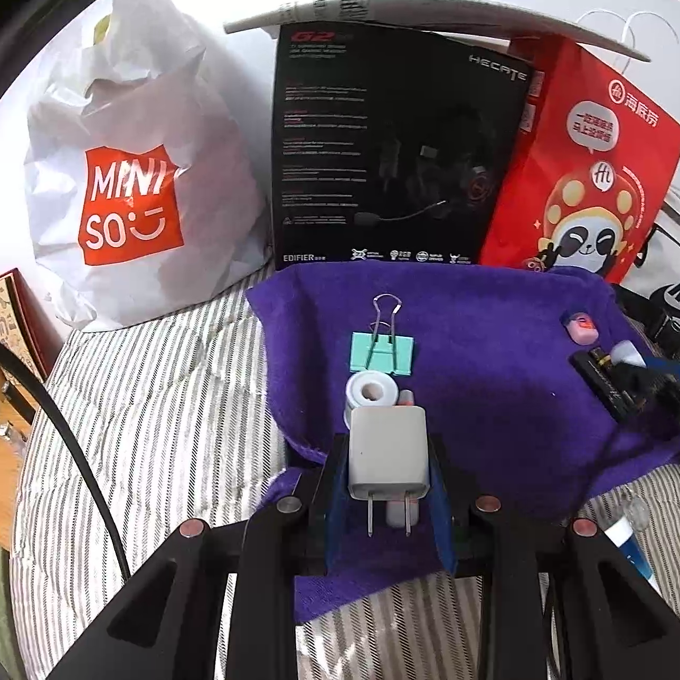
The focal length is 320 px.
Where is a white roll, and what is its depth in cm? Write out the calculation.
Pixel: (369, 388)
Edge pixels: (345, 404), (393, 379)
Size in the image = √((393 − 345)² + (404 − 379)²) = 54 px
Physical size ≈ 3.0 cm
Distance from the camera = focal length × physical size ÷ size in the image = 320 × 3.0 ÷ 54 = 17.8 cm
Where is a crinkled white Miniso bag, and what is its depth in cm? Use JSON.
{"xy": [147, 218], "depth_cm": 14.8}
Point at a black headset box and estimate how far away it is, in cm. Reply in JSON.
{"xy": [396, 125], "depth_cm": 20.7}
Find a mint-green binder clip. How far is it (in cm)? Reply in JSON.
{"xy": [372, 349], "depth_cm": 21.6}
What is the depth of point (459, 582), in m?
0.142
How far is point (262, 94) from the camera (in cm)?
17.3
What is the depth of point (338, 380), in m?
0.215
